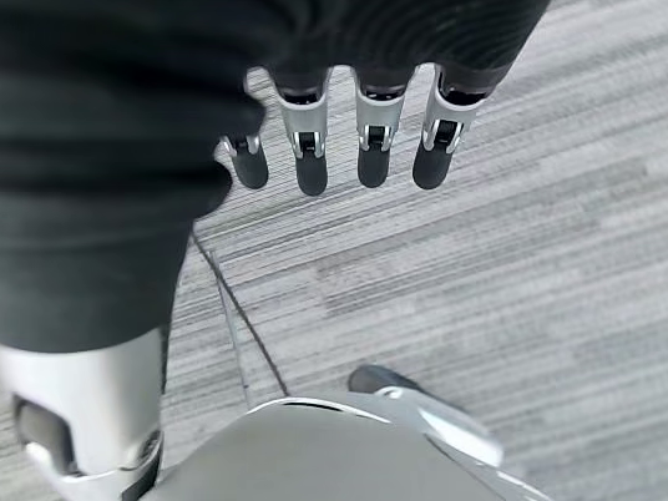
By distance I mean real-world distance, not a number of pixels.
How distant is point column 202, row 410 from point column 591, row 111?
0.743 metres or so.

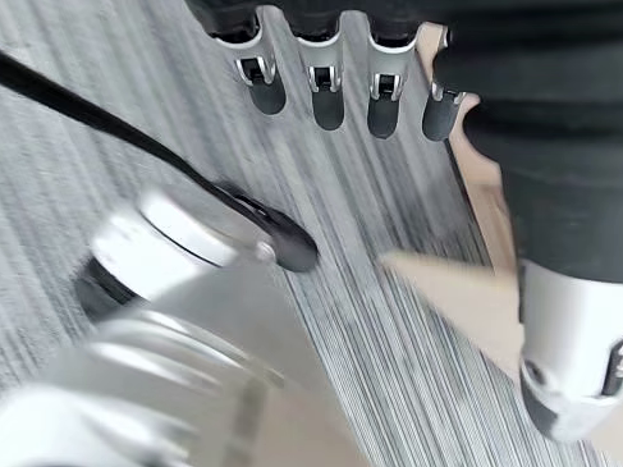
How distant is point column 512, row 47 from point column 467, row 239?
0.657 metres or so.

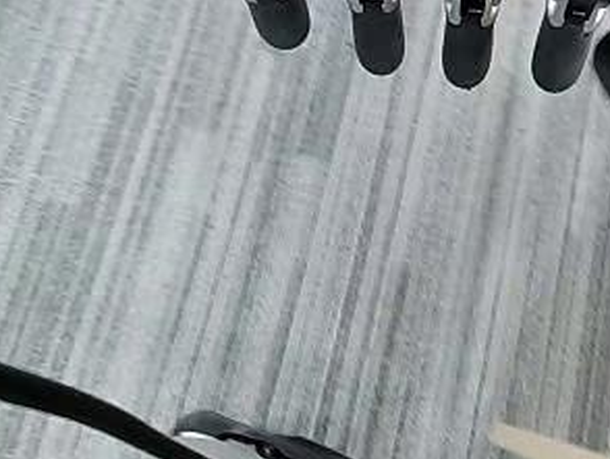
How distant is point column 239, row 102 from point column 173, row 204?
0.115 metres or so.

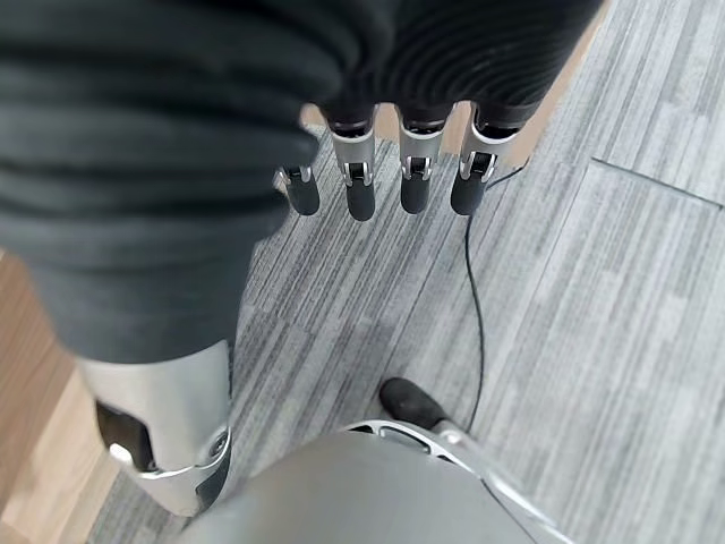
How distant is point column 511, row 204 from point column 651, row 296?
0.265 metres or so.

